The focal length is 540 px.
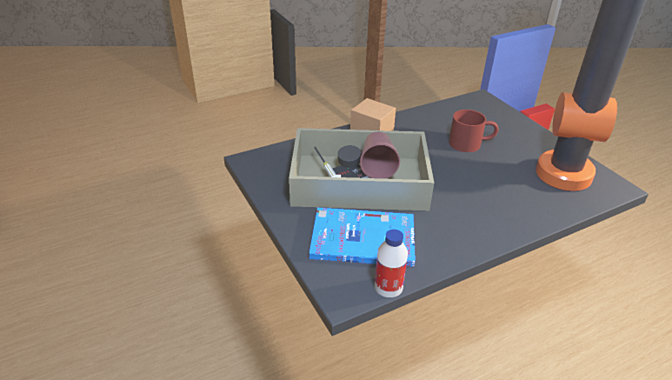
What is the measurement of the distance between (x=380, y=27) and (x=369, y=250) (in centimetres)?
174.9

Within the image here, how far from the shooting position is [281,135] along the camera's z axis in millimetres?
2960

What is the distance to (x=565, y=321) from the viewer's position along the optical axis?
1.979 m

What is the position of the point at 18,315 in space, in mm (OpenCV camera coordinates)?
(-1155, 456, 1959)

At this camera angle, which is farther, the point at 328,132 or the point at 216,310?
the point at 216,310

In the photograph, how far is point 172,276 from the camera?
2.119 m

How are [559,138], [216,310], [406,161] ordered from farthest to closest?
[216,310] > [406,161] > [559,138]

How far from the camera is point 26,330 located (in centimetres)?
190.8

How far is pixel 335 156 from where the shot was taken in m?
1.306

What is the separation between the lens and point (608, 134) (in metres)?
1.130

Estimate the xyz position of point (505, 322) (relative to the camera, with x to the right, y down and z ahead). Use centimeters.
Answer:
(62.3, 48.5, 197.2)

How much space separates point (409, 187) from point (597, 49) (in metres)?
0.453

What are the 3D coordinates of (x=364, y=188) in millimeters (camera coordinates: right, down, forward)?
(60, -4, 1123)

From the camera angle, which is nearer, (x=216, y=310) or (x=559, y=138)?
(x=559, y=138)

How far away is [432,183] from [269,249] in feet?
4.147

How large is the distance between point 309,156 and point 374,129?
17.9cm

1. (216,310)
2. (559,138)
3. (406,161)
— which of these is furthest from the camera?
(216,310)

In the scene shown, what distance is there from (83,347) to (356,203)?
126.4cm

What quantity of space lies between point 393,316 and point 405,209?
0.935 m

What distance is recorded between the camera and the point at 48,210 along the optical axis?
242.6 cm

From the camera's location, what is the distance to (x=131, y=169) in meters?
2.685

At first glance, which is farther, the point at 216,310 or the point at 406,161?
the point at 216,310

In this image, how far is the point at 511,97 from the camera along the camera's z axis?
230.8 cm
